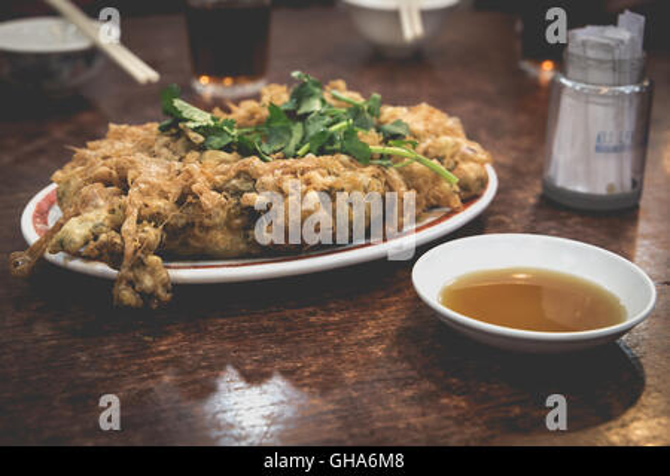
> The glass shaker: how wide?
approx. 5.4 centimeters
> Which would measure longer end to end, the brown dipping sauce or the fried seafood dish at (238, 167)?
the fried seafood dish
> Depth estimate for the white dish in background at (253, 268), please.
approx. 51.6 centimeters
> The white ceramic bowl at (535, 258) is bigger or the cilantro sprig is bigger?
the cilantro sprig
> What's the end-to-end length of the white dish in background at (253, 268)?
approx. 21.0 centimeters
